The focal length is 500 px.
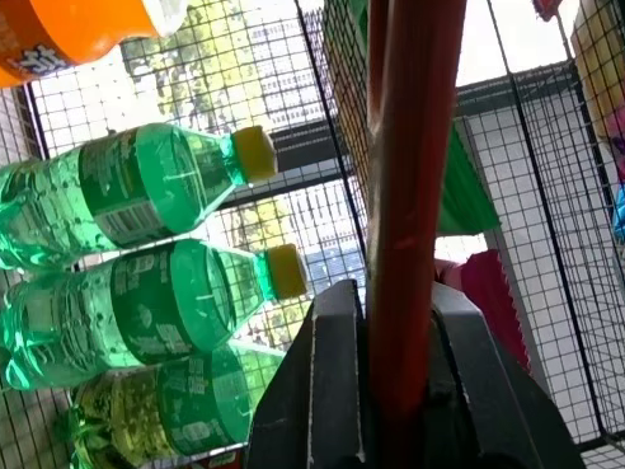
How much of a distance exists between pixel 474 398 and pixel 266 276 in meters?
0.208

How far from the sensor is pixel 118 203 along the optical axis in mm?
248

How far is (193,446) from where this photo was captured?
27.5 cm

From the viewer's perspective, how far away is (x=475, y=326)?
0.076m

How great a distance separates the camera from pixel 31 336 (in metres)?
0.246

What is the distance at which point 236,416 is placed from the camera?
0.903 feet

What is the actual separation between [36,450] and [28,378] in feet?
0.152

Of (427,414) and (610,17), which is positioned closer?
(427,414)

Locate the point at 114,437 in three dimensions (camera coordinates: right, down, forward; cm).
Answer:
(-11.0, 11.3, 27.7)

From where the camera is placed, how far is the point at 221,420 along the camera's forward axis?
271 millimetres

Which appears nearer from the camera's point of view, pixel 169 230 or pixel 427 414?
pixel 427 414

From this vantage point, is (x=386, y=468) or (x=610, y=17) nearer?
(x=386, y=468)

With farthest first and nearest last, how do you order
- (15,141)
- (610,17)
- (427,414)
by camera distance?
(15,141), (610,17), (427,414)

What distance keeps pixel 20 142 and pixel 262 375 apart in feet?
0.722

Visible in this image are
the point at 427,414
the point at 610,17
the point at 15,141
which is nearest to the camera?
the point at 427,414

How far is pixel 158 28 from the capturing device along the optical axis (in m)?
0.279

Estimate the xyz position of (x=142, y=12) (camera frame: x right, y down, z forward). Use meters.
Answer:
(-0.089, -0.117, 0.268)

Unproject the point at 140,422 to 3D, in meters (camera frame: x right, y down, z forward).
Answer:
(-0.094, 0.103, 0.274)

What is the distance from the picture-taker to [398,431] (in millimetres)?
66

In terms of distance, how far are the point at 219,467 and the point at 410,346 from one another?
24.6cm

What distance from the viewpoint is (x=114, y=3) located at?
0.859 feet

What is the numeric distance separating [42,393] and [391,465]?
0.909 feet

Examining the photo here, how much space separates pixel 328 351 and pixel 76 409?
26.8cm
